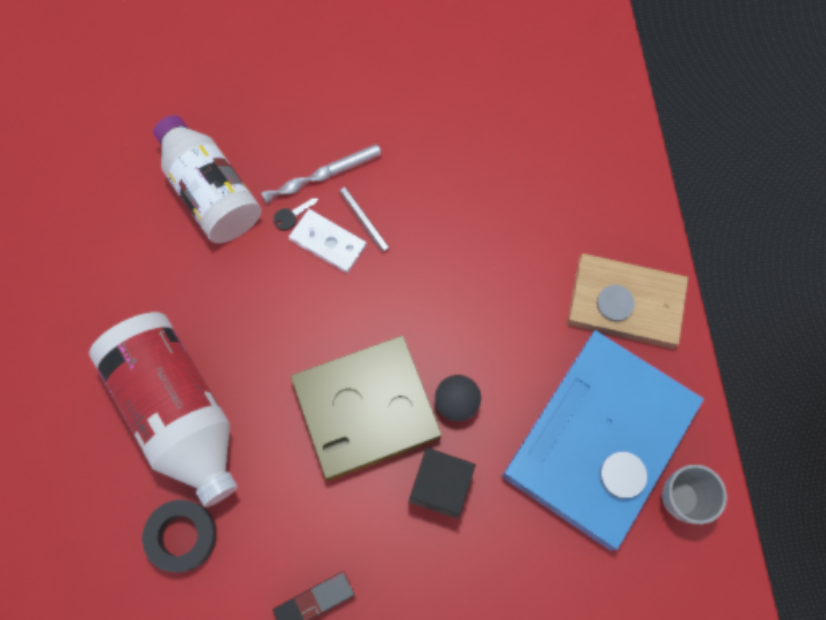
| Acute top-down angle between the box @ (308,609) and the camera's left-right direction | 28 deg |
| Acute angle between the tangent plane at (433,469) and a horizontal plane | 0 deg |
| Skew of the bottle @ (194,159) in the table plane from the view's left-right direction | 55 deg |
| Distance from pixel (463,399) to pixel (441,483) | 2.8 in |
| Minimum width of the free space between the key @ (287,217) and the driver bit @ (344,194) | 0.8 in |
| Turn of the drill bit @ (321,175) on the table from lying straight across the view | 26 deg |
